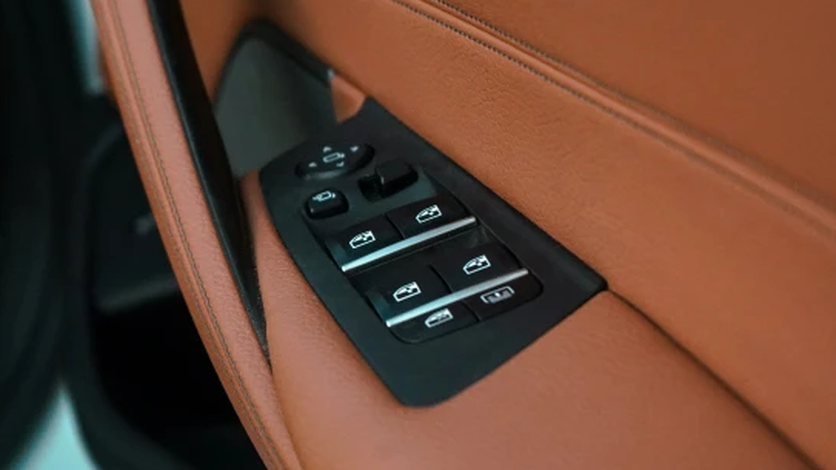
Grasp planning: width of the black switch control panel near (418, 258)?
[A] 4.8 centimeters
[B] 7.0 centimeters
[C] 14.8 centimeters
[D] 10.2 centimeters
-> B
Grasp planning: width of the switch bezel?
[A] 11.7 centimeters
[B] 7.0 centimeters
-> B
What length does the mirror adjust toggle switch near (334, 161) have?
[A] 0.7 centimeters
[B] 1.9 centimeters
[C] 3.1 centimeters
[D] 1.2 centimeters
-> C
